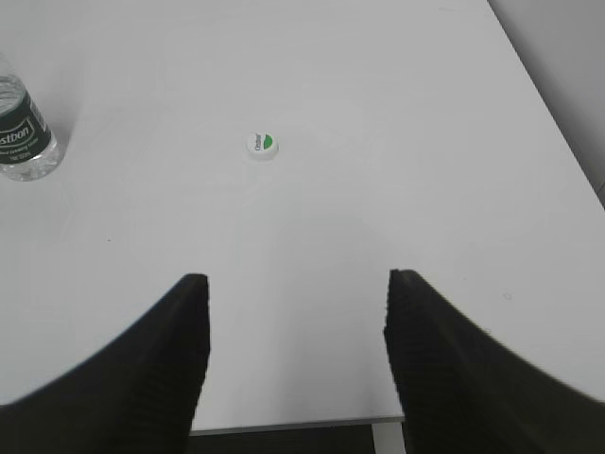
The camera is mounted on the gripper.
Question: How far from the camera would you say the leg at pixel <388, 438> is, in cm? Answer in JSON.
Answer: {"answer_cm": 33.0}

Question: Which one is deeper in the image, point <462, 196> or point <536, 313>? Answer in JSON.
Answer: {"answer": "point <462, 196>"}

Question: Which lies at the greater depth: point <44, 400> or point <359, 124>? Answer in JSON.
Answer: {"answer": "point <359, 124>"}

Question: What's the camera depth reading for point <99, 230>, in cm? Answer in JSON.
Answer: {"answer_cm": 41.6}

Question: Give the depth of point <592, 190> relative to the camera. Measure in cm. Answer in JSON.
Answer: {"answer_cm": 45.0}

Question: How far is point <462, 196> away from the leg at pixel <388, 438>, in cm? Answer in JSON.
Answer: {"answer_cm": 22.8}

